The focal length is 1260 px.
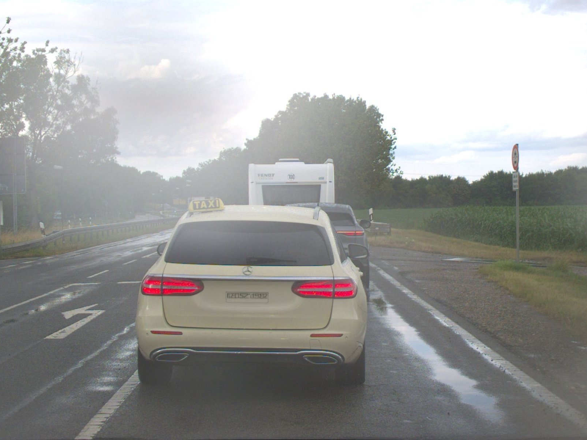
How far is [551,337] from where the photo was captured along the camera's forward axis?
1498 centimetres

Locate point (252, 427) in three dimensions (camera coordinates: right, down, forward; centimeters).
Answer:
(-29, 147, 897)

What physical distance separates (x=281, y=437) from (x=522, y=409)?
2.08m

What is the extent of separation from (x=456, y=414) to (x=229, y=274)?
6.32 feet

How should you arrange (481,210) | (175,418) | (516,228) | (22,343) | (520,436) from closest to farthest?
1. (520,436)
2. (175,418)
3. (22,343)
4. (516,228)
5. (481,210)

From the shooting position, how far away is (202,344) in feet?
29.8

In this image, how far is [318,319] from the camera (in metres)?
9.15

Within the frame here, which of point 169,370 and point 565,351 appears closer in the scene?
point 169,370

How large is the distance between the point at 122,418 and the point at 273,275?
148 centimetres

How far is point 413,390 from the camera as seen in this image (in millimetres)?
10110

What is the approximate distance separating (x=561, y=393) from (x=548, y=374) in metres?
1.56

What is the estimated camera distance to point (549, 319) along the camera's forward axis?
1774 cm

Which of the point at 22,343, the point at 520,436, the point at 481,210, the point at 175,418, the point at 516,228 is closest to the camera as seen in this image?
the point at 520,436

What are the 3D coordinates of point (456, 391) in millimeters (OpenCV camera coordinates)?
(1318, 1376, 10187)

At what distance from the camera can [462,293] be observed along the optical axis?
22.0m

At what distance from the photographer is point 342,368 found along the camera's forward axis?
910cm

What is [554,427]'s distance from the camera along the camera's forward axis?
27.9 ft

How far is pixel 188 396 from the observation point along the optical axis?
31.0 ft

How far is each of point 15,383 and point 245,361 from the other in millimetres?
2543

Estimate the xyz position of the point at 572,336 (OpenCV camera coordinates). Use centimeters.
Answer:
(337, 140, 1523)

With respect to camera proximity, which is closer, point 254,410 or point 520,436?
point 520,436

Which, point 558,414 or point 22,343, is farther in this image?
point 22,343

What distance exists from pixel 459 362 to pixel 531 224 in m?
42.7
